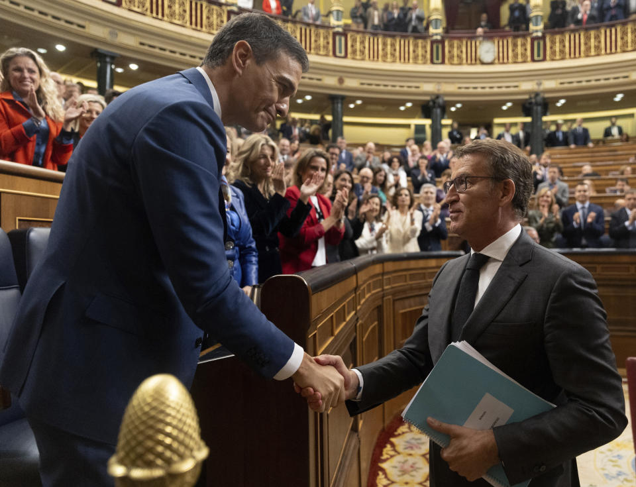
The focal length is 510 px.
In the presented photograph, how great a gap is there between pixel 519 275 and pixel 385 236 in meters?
3.42

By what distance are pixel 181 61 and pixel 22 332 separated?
1115 cm

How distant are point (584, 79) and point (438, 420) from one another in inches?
620

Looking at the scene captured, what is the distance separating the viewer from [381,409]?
11.0 ft

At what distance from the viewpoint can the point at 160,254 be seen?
0.93 m

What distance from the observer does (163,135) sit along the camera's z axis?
91 cm

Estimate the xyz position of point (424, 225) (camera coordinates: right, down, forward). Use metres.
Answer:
(1.03, -0.17, 4.94)

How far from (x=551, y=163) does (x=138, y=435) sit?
12360 mm

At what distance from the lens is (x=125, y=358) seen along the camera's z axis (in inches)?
36.6

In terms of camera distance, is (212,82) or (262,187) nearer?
(212,82)

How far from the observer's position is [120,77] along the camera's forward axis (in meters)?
11.7

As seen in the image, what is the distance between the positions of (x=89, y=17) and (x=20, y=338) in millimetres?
10352

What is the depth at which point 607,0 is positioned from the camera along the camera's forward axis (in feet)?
46.6

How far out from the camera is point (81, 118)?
291cm

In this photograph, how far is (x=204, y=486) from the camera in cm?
145

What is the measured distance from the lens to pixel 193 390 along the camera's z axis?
1.45 metres

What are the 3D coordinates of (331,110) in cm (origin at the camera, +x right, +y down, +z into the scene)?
(39, -379, 1466)

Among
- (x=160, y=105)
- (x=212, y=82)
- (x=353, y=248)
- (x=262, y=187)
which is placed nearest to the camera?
(x=160, y=105)

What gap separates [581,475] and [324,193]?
2231 millimetres

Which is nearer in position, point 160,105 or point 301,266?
point 160,105

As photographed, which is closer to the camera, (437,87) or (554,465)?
(554,465)

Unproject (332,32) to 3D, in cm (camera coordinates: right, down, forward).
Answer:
(38, -557, 1352)

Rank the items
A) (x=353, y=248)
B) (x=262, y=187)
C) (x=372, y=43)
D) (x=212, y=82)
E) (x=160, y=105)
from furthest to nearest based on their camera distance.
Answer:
(x=372, y=43) > (x=353, y=248) > (x=262, y=187) > (x=212, y=82) > (x=160, y=105)
